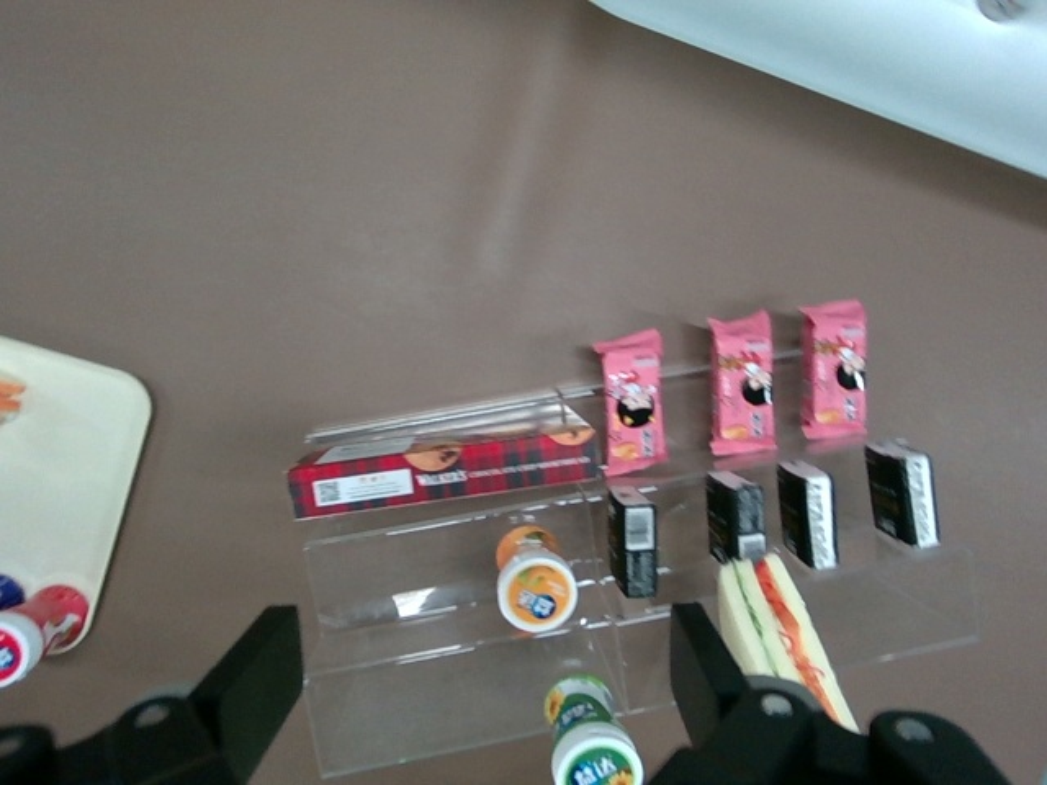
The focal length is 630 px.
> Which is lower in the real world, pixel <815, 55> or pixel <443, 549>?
Pixel <443, 549> is lower.
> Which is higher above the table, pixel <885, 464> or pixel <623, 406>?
It's pixel <885, 464>.
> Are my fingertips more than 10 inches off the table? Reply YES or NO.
YES.
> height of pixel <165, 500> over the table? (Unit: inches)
Its height is 0.0 inches.
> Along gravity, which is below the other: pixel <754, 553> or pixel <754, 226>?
It's pixel <754, 226>.
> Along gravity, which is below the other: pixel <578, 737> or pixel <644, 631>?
Pixel <644, 631> is lower.
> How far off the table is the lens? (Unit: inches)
The camera is at 23.6 inches.
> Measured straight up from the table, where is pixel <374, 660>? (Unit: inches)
Its height is 5.2 inches.
